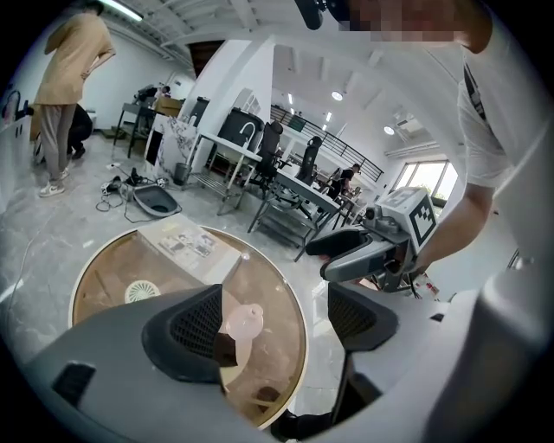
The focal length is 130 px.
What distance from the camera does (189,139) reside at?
1439mm

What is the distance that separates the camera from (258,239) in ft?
4.908

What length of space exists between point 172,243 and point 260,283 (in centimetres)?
35.6

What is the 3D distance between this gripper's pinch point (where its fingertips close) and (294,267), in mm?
1360

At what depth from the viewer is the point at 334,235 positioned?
22.4 cm

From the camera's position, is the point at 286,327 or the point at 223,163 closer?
the point at 286,327

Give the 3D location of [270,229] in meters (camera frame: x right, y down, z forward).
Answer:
(-0.098, 0.117, 1.828)

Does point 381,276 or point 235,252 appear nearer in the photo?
point 381,276

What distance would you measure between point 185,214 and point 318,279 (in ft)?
5.243

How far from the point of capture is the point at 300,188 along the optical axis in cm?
124.7

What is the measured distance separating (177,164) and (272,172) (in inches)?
55.28

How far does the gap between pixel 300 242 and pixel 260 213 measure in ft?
2.130

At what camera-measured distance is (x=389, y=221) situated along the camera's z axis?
162mm

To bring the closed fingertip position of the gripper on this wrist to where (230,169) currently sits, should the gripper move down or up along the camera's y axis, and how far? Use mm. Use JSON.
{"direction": "up", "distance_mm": 719}

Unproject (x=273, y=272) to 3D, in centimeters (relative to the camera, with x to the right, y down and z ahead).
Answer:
(-1.7, 20.8, 50.6)

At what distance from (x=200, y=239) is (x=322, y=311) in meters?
1.179

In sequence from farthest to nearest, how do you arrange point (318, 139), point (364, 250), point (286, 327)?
point (318, 139), point (286, 327), point (364, 250)

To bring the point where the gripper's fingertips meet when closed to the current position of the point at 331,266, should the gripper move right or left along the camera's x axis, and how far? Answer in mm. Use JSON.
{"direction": "right", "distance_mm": 56}

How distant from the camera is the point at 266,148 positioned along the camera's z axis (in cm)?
184.3

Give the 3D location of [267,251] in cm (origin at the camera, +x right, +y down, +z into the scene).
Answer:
(-11.2, 32.3, 138.3)

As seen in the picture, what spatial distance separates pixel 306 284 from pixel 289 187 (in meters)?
0.996

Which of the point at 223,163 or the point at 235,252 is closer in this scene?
the point at 235,252

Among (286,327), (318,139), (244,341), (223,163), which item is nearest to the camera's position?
(244,341)

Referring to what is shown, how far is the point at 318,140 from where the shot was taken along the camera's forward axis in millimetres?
1617

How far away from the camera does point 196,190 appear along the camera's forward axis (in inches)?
66.64

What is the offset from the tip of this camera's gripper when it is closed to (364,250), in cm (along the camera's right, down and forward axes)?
(10.3, -1.6, 3.6)

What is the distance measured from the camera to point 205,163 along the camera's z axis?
1833 millimetres
